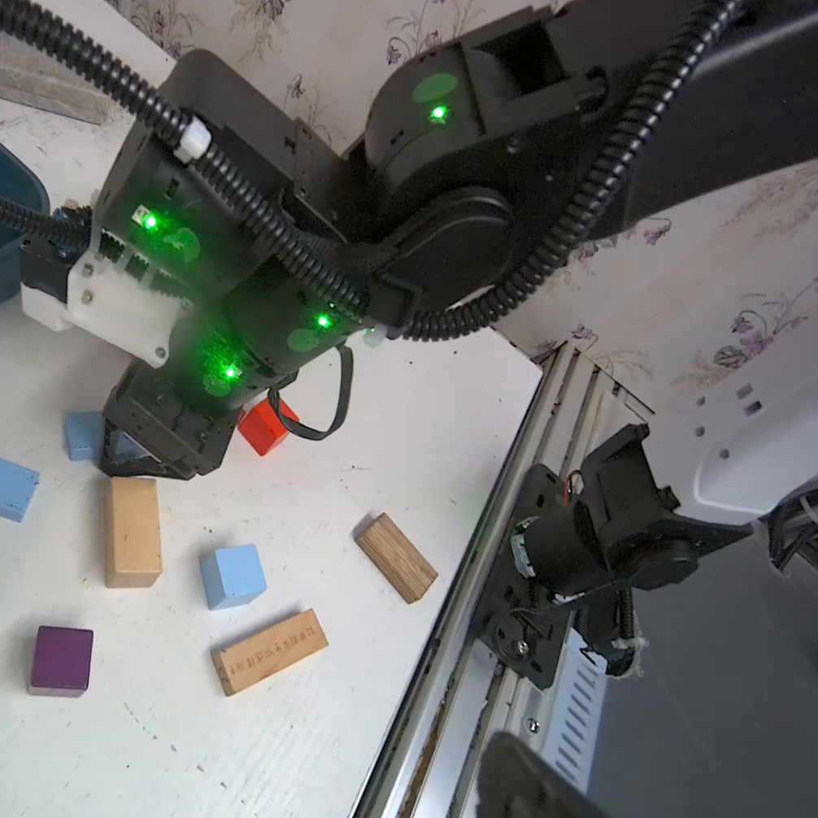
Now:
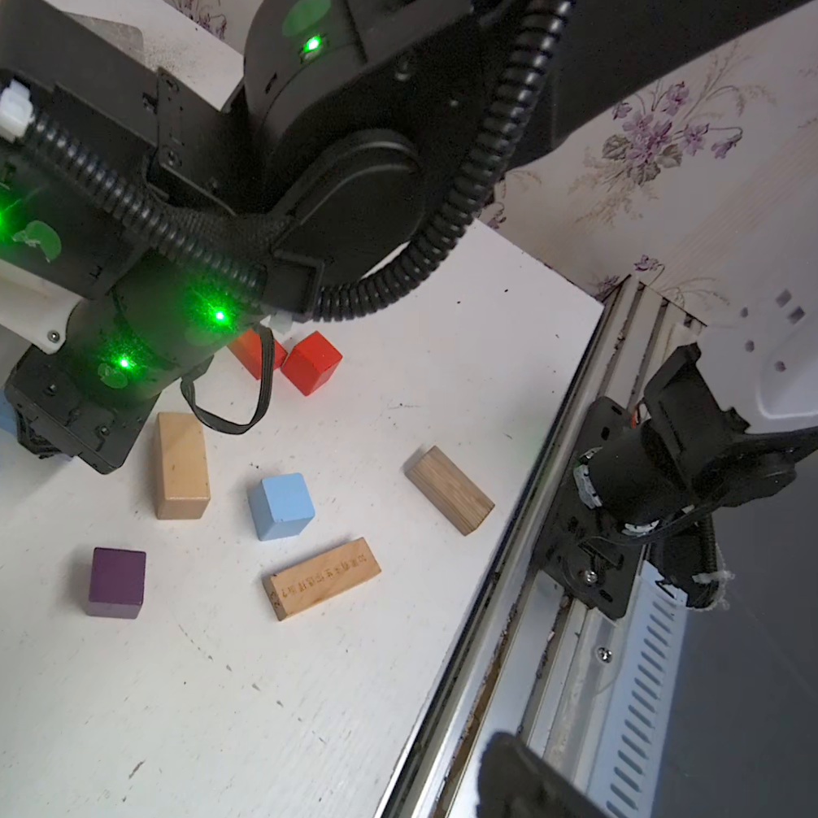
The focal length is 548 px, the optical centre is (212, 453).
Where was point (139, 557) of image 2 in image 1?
[86, 636]
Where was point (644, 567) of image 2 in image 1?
[570, 634]
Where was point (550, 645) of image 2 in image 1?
[484, 715]
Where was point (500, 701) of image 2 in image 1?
[436, 772]
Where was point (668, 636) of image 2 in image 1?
[590, 704]
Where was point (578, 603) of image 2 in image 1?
[510, 672]
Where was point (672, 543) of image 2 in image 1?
[594, 610]
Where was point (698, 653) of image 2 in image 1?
[614, 720]
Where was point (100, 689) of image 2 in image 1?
[39, 776]
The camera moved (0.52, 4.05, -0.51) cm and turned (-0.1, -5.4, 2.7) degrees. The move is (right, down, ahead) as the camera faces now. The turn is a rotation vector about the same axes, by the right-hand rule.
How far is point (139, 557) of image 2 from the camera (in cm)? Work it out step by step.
Match in image 1: (86, 636)
Lens distortion: small, but non-square pixels can throw off triangulation
Depth ≈ 30.8 cm
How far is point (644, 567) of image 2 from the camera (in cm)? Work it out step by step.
Match in image 1: (570, 634)
Lens distortion: small, but non-square pixels can throw off triangulation
Depth ≈ 42.0 cm
